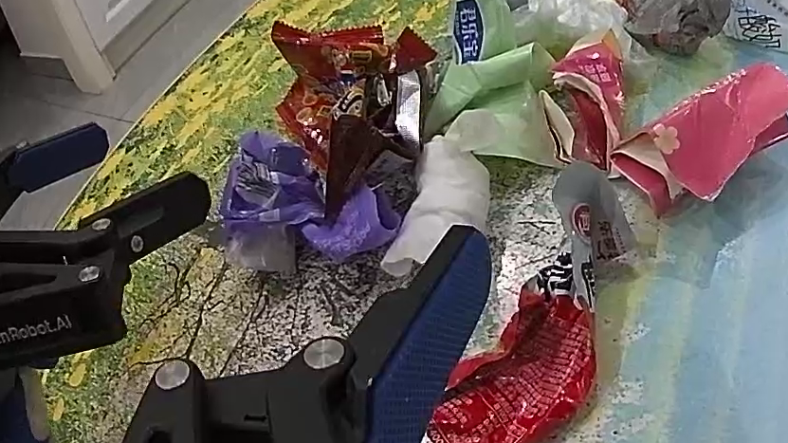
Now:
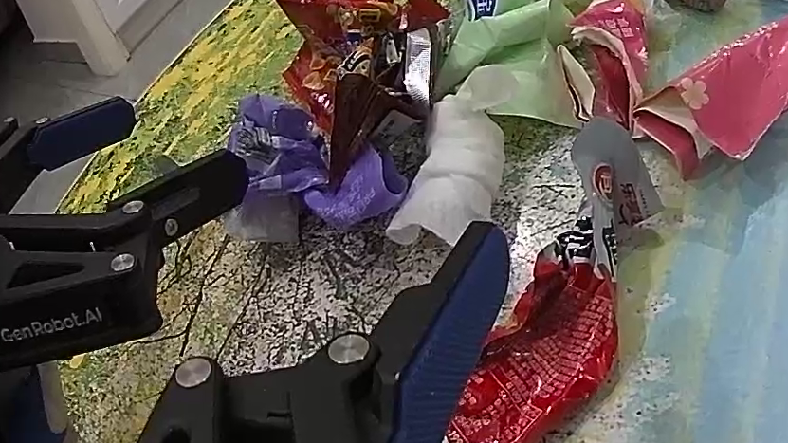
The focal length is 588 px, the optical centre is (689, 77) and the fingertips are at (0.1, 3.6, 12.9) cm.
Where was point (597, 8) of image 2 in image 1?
[577, 53]
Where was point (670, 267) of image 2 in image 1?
[644, 299]
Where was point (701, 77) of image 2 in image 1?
[673, 123]
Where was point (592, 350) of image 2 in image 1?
[572, 375]
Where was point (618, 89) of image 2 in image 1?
[596, 131]
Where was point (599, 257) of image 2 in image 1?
[578, 290]
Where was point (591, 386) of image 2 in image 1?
[571, 408]
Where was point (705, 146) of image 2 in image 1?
[677, 188]
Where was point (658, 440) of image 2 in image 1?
out of view
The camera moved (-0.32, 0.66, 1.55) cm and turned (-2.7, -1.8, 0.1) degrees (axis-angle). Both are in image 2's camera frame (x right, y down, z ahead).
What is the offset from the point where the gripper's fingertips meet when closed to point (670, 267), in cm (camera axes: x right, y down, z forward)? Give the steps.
In image 1: (644, 299)
Lens distortion: small
Corrected for the turn = (644, 299) rotated by (2.7, 1.8, -0.1) degrees = (663, 268)
Disparity in x = 663 - 670 = -7 px, too small to triangulate
Depth ≈ 18.8 cm
Right of the camera ≈ -0.6 cm
Down from the camera ≈ 6.3 cm
Offset = (right, down, depth) - fingertips = (-0.6, 6.3, 18.8) - (0.1, 3.6, 12.9) = (-0.7, 2.7, 5.9) cm
Would the fingertips close on that exact spot? no
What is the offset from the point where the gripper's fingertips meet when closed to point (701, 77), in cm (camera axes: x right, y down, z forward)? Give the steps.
In image 1: (673, 123)
Lens distortion: small
Corrected for the turn = (673, 123) rotated by (2.7, 1.8, -0.1) degrees = (692, 95)
Disparity in y = 95 - 77 = 18 px
Pixels from centre = 95 - 77 = 18 px
Depth = (focal length × move down - pixels from centre × move ahead) / disparity = (588 × 0.66 - 18 × 1.55) / 18 = (388.08 - 27.9) / 18 = 360.18 / 18 = 20.0 cm
Right of the camera = (x - centre x) × depth / focal length = (701 - 689) × 20.0 / 588 = 0.4 cm
Down from the camera = (y - centre y) × depth / focal length = (77 - 77) × 20.0 / 588 = 0.0 cm
Offset = (right, down, depth) - fingertips = (0.4, 0.0, 20.0) - (0.1, 3.6, 12.9) = (0.3, -3.6, 7.1) cm
Would the fingertips close on that exact spot? no
